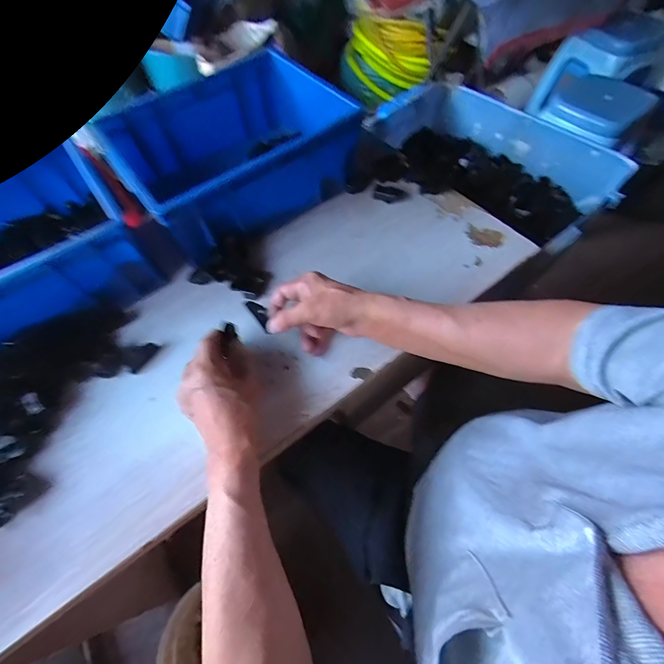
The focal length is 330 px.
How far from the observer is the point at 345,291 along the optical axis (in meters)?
0.38

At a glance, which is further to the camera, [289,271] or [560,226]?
[560,226]

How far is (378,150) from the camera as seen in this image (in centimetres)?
58.1

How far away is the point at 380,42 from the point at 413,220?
143.6cm

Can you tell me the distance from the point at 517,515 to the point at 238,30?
5.368 ft

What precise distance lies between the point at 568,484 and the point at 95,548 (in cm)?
45.7

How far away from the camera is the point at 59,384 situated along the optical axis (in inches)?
16.34

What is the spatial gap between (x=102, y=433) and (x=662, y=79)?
2126 millimetres

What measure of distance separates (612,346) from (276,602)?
360 mm

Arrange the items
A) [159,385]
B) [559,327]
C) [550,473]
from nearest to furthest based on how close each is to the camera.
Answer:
1. [550,473]
2. [559,327]
3. [159,385]

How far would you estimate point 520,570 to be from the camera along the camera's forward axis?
0.786 ft

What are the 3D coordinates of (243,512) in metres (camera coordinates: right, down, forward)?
(-0.082, 0.167, 0.308)

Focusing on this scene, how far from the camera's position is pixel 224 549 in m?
0.29

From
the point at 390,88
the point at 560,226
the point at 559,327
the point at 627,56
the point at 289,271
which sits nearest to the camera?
the point at 559,327

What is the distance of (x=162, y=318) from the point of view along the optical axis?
485 millimetres

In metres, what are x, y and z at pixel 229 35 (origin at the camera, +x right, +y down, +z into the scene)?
(-0.376, -1.091, 1.222)

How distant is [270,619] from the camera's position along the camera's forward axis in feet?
0.89

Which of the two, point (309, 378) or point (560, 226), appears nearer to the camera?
point (309, 378)

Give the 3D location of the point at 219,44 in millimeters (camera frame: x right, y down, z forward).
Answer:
(-413, -1058, 1223)

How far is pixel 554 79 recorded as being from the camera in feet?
4.48

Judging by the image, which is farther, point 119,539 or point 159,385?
point 159,385

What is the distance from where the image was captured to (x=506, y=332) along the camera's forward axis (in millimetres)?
329

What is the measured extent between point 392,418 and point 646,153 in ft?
6.59
